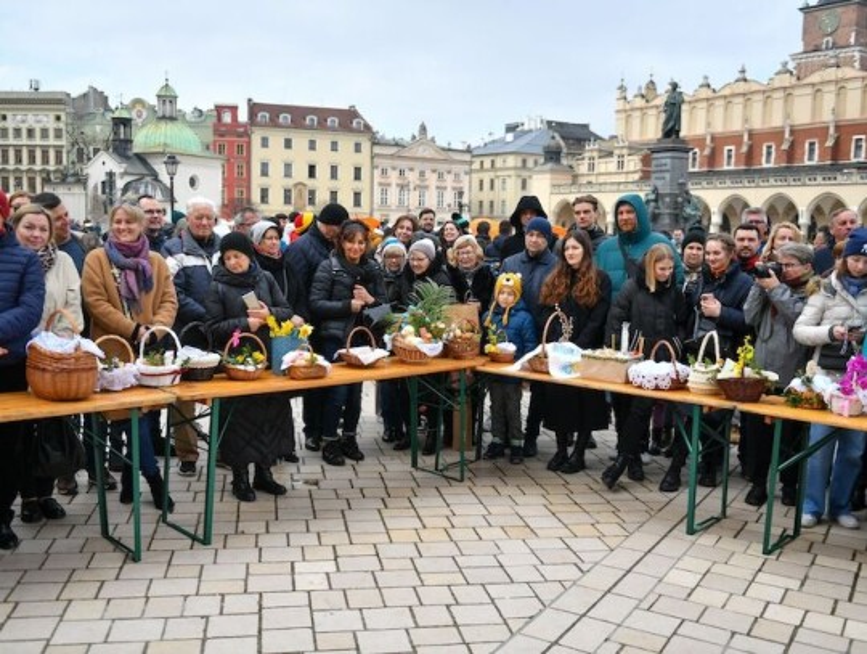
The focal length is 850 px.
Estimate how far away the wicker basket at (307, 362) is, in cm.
560.2
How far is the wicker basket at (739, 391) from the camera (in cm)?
532.4
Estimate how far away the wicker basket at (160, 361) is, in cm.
504.7
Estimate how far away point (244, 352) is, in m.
5.477
